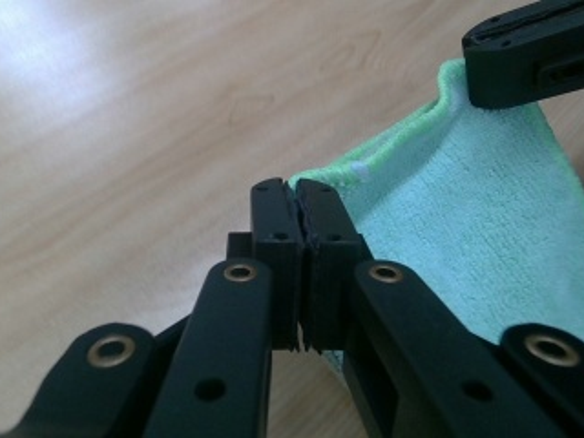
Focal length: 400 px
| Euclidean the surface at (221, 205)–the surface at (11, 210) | 9 cm |
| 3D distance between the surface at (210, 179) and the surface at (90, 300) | 7 cm |
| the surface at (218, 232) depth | 17 cm |
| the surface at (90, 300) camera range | 14 cm |
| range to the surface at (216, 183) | 18 cm |
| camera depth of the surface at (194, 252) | 16 cm |
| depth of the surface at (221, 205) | 17 cm |
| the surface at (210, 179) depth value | 18 cm |
